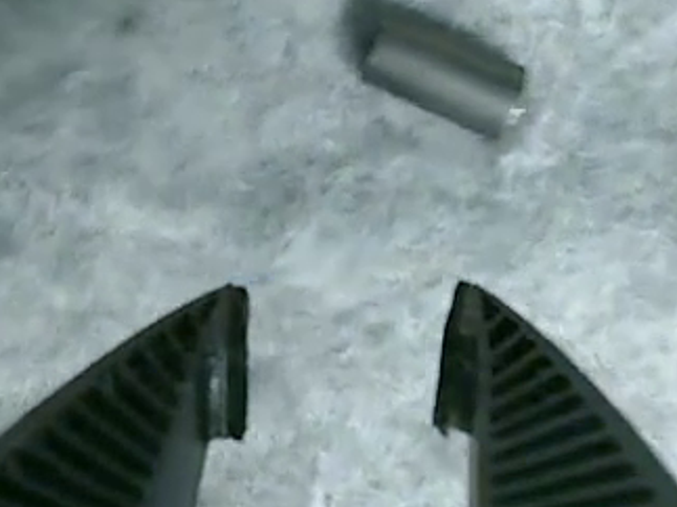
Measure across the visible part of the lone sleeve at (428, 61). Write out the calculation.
Actual span ≈ 4.3 cm
Edges: (342, 22), (516, 101)
Span in pixels = √((516 - 342)² + (101 - 22)²) = 191 px
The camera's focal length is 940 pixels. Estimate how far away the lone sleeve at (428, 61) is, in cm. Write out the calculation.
Distance from the camera = focal length · actual span / span in pixels = 940 · 4.3 / 191 = 21.2 cm
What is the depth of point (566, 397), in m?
0.109
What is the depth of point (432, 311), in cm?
21.5
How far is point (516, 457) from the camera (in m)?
0.100
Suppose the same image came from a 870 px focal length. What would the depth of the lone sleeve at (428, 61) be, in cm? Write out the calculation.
Distance from the camera = focal length · actual span / span in pixels = 870 · 4.3 / 191 = 19.6 cm
